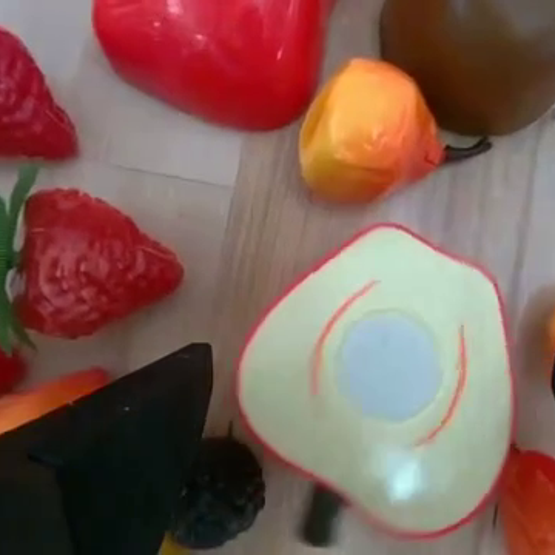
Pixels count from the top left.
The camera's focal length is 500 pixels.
**Question:** Compute the lateral displacement of the halved fruit from the center of the fingertips. Give it in centimeters. Just the number. Count right as positive.
**Answer:** -0.3

